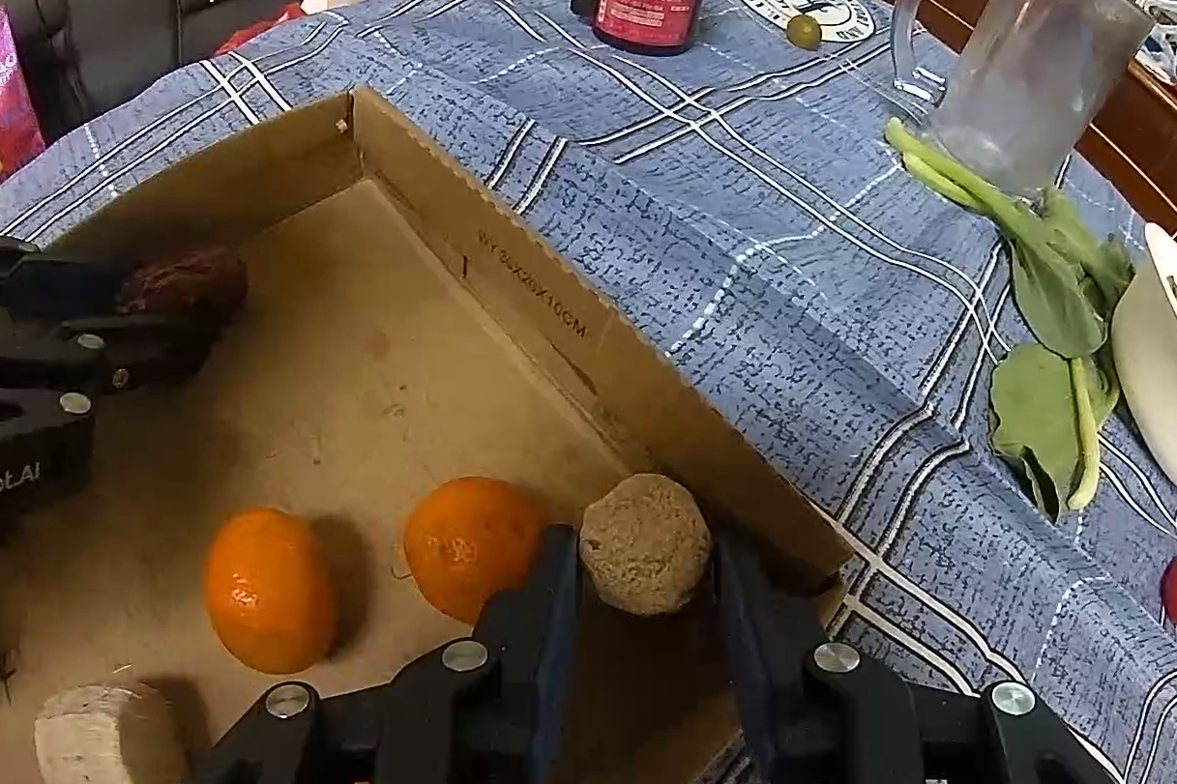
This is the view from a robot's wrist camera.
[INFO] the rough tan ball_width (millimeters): 26
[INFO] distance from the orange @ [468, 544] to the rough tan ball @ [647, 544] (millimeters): 35
